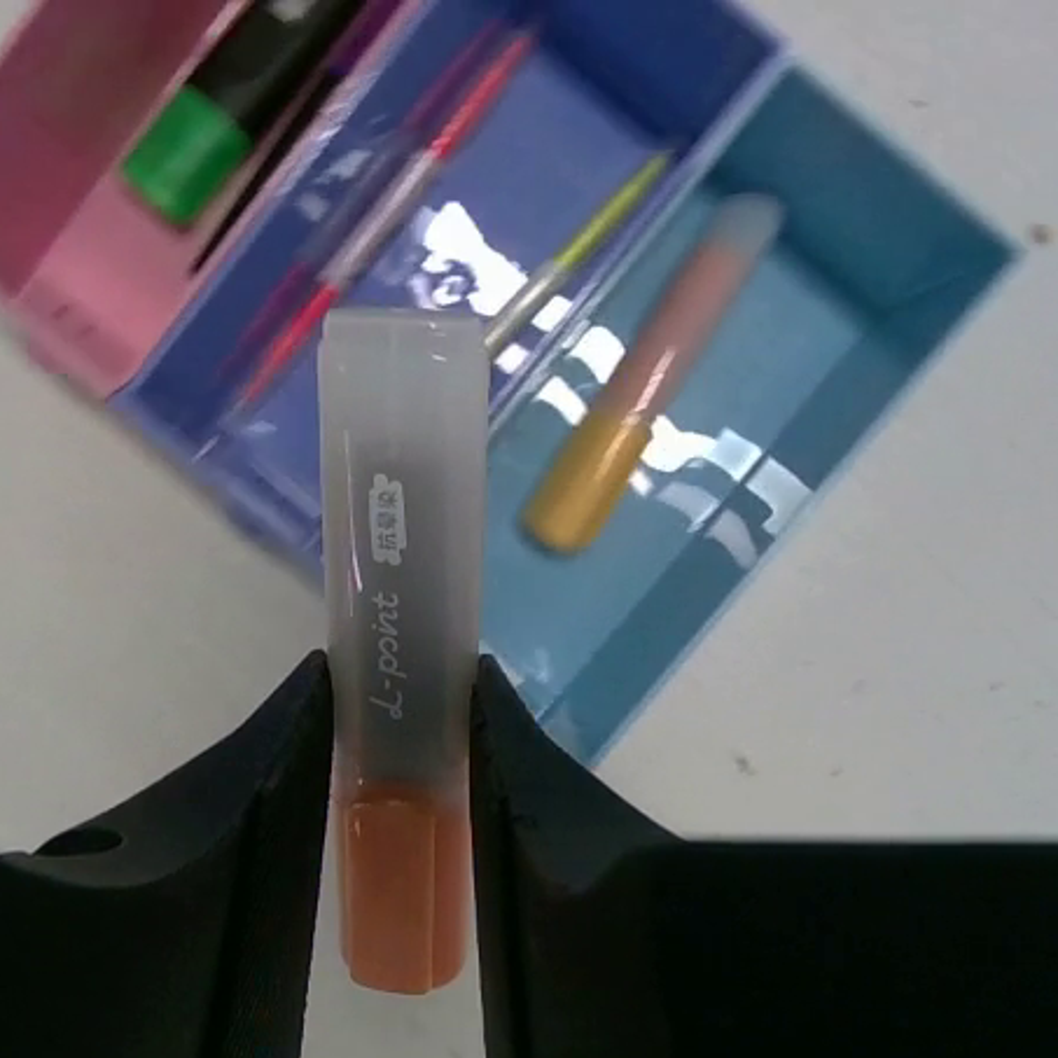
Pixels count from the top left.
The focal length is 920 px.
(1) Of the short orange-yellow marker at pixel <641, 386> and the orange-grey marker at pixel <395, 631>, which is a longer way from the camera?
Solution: The short orange-yellow marker is the farther one.
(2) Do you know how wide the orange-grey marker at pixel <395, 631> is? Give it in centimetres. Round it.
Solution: Best guess: 2 centimetres.
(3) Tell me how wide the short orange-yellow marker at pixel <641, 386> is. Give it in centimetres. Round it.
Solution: I'd say 2 centimetres.
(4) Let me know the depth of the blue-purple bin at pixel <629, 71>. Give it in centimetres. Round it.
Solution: 27 centimetres or so.
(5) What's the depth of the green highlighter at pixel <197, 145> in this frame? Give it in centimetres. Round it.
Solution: Depth: 27 centimetres.
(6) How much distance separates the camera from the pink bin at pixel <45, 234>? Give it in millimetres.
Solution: It's about 275 millimetres away.
